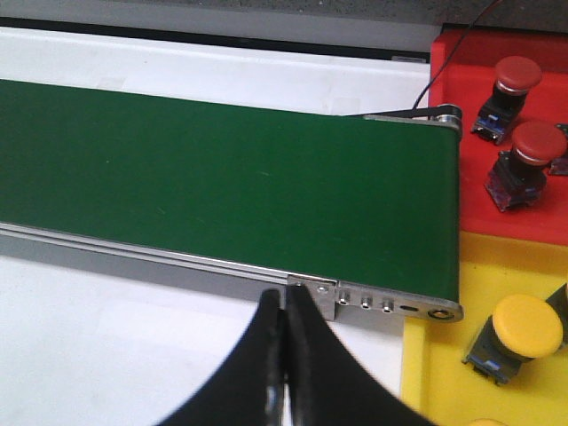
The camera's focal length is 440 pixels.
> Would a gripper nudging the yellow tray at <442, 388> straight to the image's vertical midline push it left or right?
left
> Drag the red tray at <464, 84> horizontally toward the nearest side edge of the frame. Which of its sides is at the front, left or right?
right
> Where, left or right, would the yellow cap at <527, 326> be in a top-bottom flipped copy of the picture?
right
